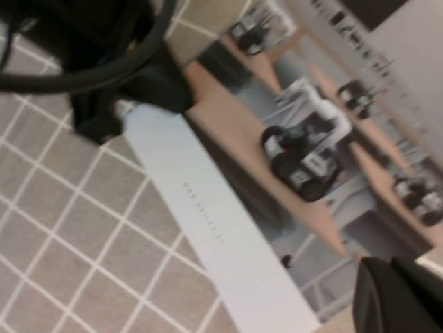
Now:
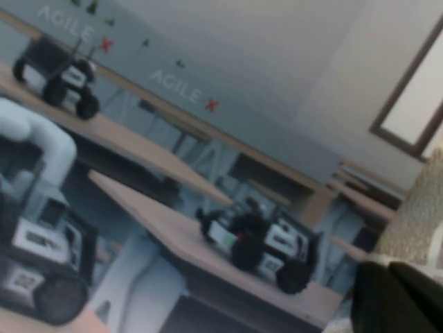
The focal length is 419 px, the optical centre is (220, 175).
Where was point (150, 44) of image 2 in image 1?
[405, 96]
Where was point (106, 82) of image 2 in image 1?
[378, 107]
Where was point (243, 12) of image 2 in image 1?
out of view
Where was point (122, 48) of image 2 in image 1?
[390, 93]
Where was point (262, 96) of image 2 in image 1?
out of view
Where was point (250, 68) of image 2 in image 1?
out of view
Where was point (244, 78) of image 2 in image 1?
out of view
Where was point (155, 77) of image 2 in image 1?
[404, 109]
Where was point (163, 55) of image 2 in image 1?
[410, 100]
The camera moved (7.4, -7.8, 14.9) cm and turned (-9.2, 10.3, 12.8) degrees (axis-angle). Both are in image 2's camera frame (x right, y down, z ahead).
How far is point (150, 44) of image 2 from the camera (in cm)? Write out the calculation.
Match in image 1: (405, 96)
Lens distortion: small
Without the rotation = (405, 96) rotated by (9.2, -10.3, -12.8) degrees = (299, -1)
Shift in x = 299 − 150 = 149 px
Pixels from centre = 299 − 220 = 79 px
Depth = (focal length × move right − pixels from centre × move ahead) / shift = (419 × 7.4 − 79 × 14.9) / 149 = (3100.6 − 1177.1) / 149 = 1923.5 / 149 = 12.9 cm
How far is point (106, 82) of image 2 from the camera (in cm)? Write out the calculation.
Match in image 1: (378, 107)
Lens distortion: small
Without the rotation = (378, 107) rotated by (9.2, -10.3, -12.8) degrees = (276, 15)
Shift in x = 276 − 106 = 170 px
Pixels from centre = 276 − 220 = 56 px
Depth = (focal length × move right − pixels from centre × move ahead) / shift = (419 × 7.4 − 56 × 14.9) / 170 = (3100.6 − 834.4) / 170 = 2266.2 / 170 = 13.3 cm
